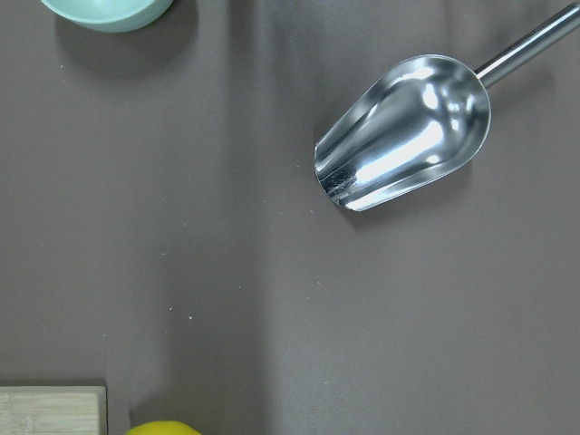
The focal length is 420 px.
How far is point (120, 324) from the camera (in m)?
0.374
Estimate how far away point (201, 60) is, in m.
0.385
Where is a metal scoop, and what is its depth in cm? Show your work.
Pixel: (418, 126)
Edge pixels: (430, 54), (476, 152)
Size in pixels = sqrt((476 - 430)^2 + (152 - 54)^2) = 108 px
Physical size ≈ 8.8 cm
Depth = focal length * physical size / size in pixels = 420 * 8.8 / 108 = 34.2 cm
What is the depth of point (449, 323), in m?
0.364
